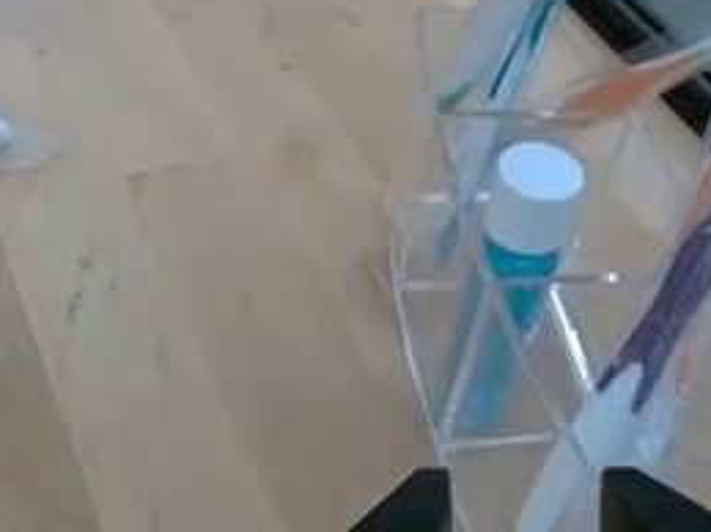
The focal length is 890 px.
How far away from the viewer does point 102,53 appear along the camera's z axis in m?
0.395

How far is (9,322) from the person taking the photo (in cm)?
29.1

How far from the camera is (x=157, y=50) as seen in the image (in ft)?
1.317

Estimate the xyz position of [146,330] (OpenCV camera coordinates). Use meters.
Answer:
(-0.067, 0.022, 0.296)

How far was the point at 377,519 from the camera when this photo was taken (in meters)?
0.087

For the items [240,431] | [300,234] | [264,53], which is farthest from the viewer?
[264,53]

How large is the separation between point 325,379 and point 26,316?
0.098m

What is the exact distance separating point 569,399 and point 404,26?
0.224m

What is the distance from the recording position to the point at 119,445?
0.265 metres

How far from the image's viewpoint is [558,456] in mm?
236

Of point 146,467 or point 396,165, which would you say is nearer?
point 146,467

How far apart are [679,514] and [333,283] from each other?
0.238 metres

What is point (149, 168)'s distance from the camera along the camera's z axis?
0.349m

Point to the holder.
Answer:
(583, 360)

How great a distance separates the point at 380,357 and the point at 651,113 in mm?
203

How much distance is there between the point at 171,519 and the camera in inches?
9.84

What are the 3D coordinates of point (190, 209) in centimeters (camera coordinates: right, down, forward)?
(-6.0, -2.0, 33.6)

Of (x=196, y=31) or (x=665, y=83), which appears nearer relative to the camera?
(x=665, y=83)
